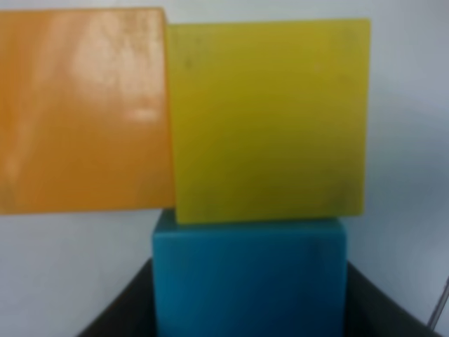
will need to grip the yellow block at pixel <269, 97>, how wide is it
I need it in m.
0.04 m
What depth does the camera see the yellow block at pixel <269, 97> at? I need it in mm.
84 mm
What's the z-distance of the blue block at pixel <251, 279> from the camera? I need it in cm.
9 cm
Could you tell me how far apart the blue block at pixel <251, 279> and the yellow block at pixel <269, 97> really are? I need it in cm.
4 cm
